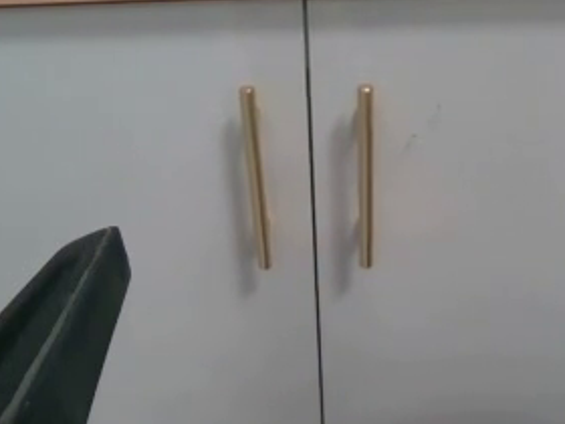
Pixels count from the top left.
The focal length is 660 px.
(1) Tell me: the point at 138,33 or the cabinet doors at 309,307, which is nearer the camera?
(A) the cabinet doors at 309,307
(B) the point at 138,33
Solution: B
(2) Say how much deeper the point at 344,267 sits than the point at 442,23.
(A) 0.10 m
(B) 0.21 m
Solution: A
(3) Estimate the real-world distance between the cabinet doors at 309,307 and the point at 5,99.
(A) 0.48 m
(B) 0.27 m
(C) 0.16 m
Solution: B
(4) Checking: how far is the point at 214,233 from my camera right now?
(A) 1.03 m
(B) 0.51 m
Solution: B
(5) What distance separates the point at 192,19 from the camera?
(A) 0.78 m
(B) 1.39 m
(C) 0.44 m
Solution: C
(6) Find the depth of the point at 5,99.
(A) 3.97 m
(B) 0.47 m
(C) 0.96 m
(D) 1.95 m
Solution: B
